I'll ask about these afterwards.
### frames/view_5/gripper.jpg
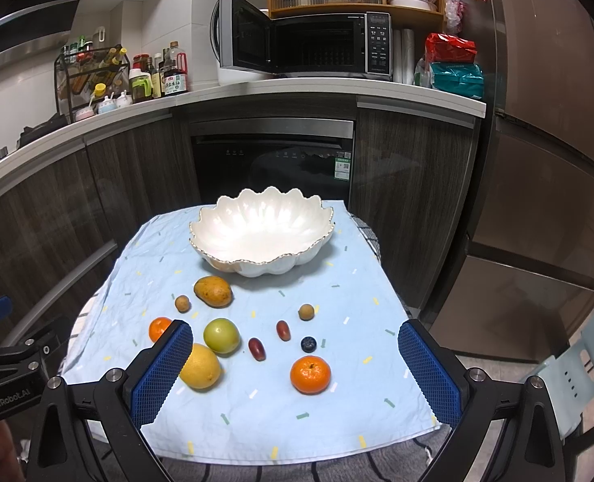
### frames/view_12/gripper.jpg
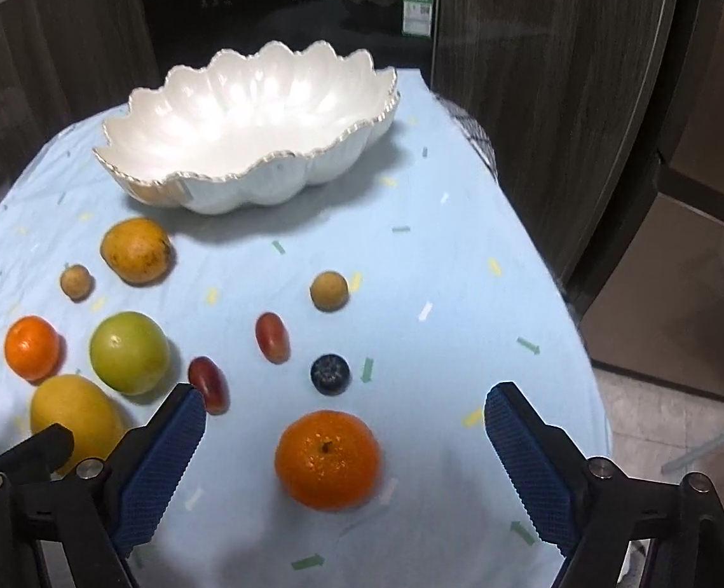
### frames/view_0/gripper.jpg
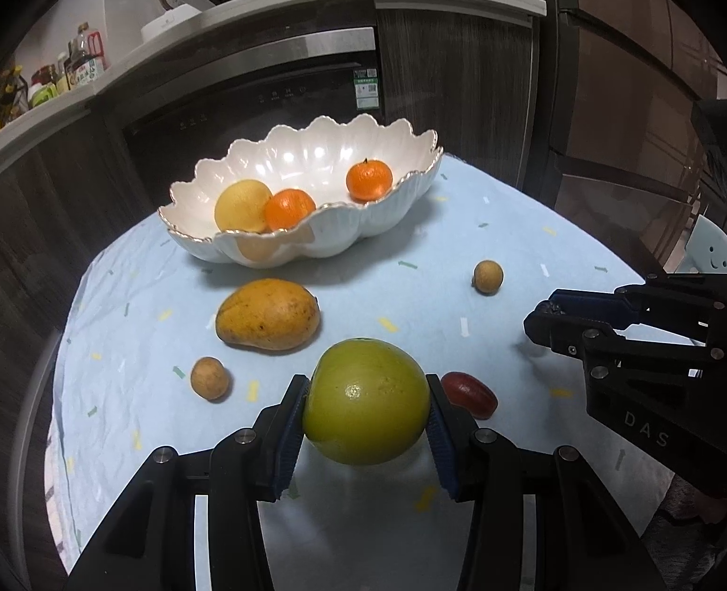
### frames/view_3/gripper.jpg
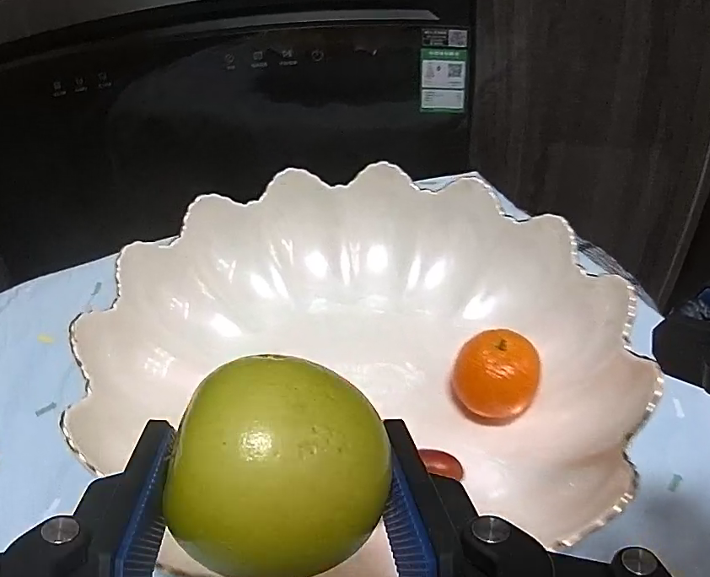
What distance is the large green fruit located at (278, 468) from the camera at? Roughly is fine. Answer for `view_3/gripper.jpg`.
Approximately 8 centimeters
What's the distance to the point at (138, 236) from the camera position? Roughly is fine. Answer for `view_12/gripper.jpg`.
Approximately 24 centimeters
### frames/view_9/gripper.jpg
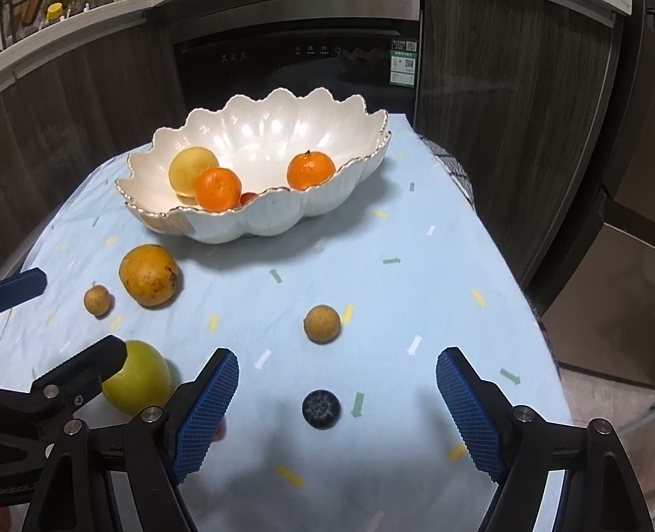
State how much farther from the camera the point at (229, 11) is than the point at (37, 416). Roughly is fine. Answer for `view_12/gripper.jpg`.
Approximately 38 centimeters
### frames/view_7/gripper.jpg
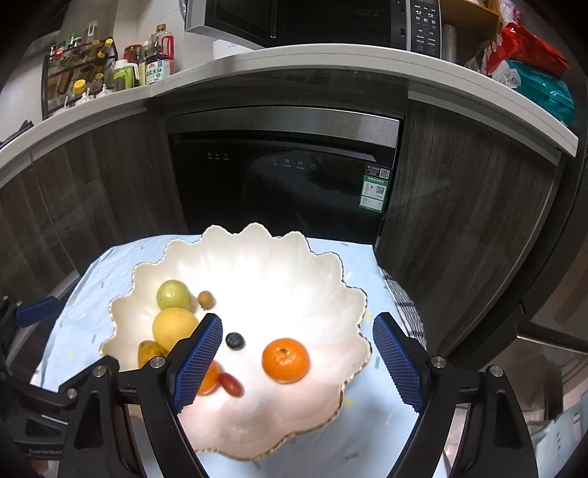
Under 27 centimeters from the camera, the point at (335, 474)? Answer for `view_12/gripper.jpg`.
Yes
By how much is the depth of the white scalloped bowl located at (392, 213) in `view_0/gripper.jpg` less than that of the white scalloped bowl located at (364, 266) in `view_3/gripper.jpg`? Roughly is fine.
14 centimeters
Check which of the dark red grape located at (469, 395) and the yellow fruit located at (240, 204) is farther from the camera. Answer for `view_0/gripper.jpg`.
The yellow fruit
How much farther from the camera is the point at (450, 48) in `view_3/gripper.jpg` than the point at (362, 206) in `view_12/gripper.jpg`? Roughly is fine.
14 centimeters
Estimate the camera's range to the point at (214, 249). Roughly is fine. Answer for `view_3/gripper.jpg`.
Approximately 31 centimeters
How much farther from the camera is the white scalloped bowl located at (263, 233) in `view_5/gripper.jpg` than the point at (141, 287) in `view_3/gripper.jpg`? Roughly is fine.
28 centimeters
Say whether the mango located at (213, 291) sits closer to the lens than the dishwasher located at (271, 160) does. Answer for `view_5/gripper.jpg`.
Yes
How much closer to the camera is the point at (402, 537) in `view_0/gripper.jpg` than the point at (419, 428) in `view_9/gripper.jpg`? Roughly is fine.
5 centimeters
